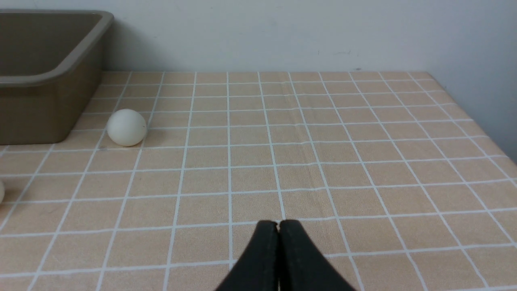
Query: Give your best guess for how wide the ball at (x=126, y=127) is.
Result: 1.6 inches
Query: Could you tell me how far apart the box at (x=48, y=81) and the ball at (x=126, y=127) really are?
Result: 3.3 inches
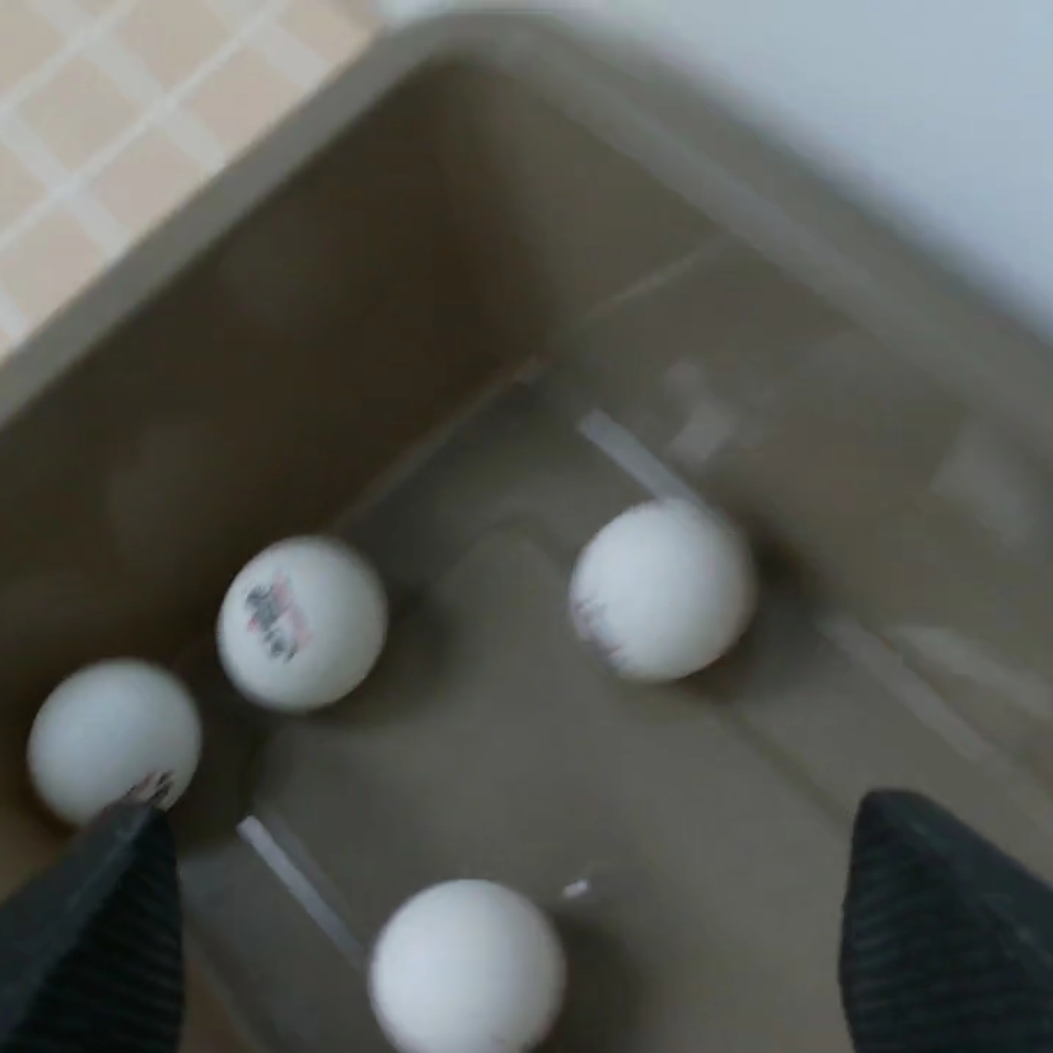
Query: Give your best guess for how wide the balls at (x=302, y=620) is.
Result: 1.8 inches
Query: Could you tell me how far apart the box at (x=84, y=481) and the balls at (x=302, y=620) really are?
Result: 2.4 inches
